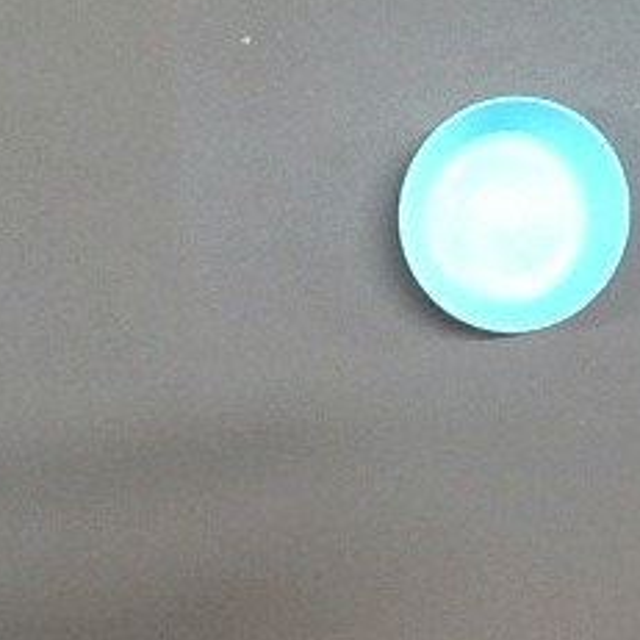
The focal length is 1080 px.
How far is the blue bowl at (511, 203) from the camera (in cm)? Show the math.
Actual size ~ 12.3 cm
Opposite edges: (513, 98), (513, 331)
Size in pixels = 331 - 98 = 233 px
Distance = focal length * actual size / size in pixels = 1080 * 12.3 / 233 = 57.0 cm
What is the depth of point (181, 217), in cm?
60.4
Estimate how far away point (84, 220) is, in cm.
60.6
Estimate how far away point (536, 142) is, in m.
0.584
